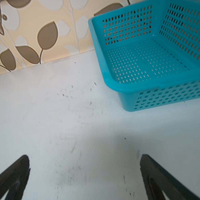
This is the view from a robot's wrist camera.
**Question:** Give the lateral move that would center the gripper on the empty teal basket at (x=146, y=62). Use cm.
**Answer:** Right: 18.4 cm

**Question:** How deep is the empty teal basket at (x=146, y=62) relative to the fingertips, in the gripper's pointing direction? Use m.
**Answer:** 0.270 m

